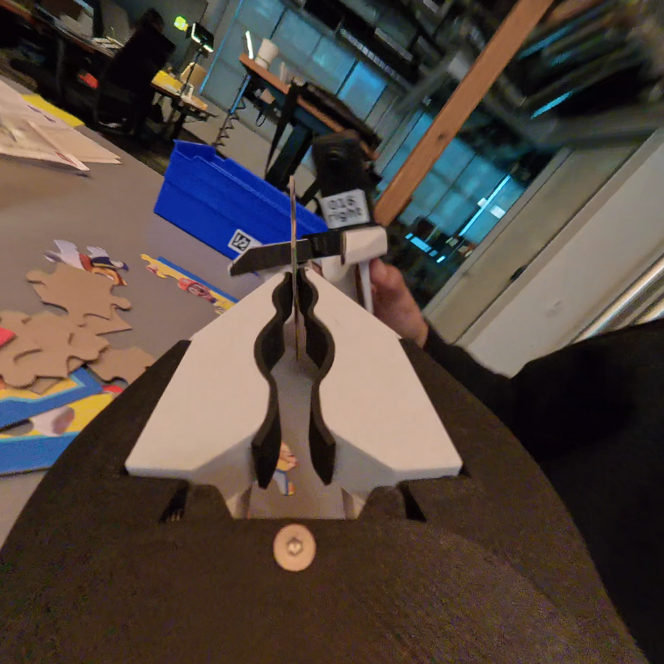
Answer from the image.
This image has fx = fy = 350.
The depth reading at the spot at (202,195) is 45 centimetres.
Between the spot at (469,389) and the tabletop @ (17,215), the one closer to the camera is the tabletop @ (17,215).
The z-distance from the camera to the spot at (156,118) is 399 centimetres.
